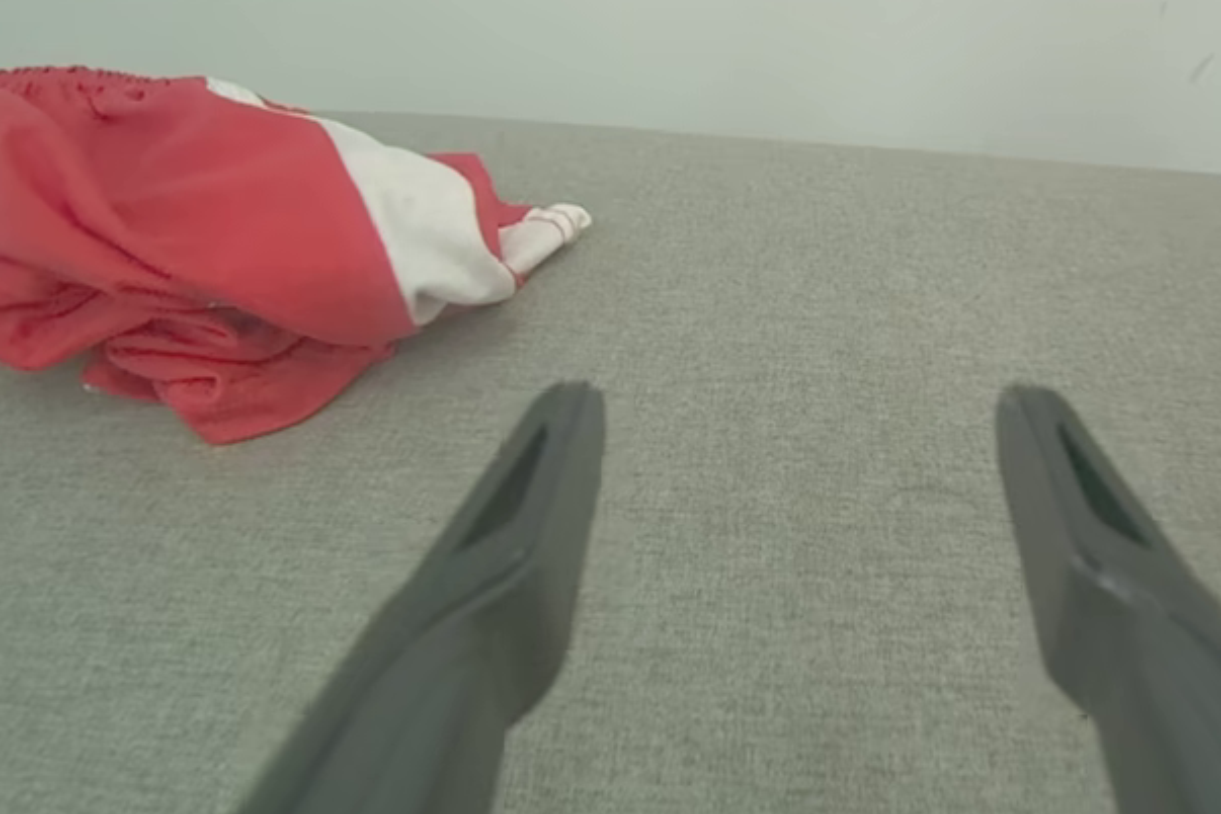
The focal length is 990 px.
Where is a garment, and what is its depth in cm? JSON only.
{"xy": [156, 227], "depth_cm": 24.0}
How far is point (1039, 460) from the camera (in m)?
0.099
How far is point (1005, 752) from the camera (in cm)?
19.3
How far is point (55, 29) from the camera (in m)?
0.618
